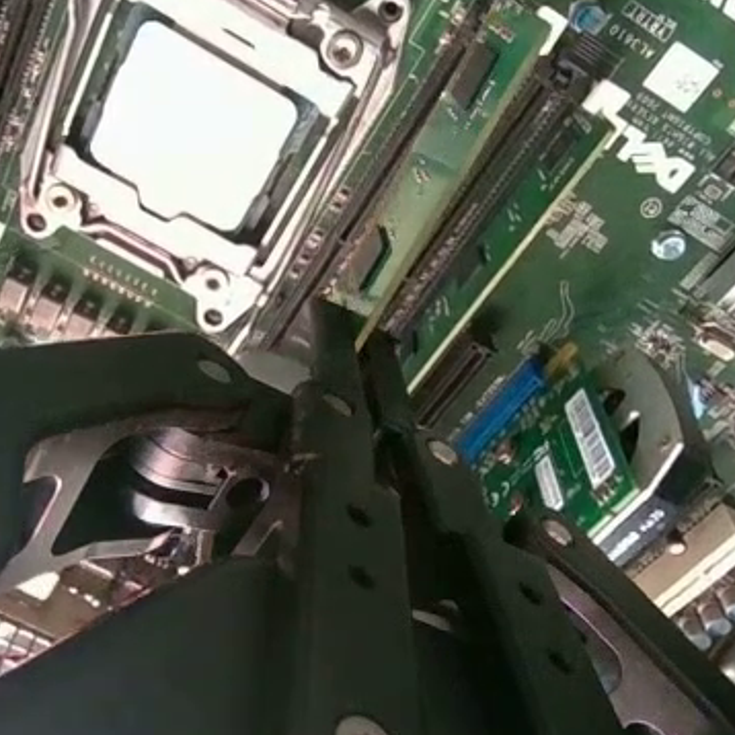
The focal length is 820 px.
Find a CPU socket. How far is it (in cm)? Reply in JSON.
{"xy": [210, 107], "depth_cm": 19.8}
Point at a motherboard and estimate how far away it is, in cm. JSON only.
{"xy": [625, 257], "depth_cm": 21.5}
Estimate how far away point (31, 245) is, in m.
0.232
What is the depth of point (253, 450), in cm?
11.9
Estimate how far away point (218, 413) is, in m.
0.113
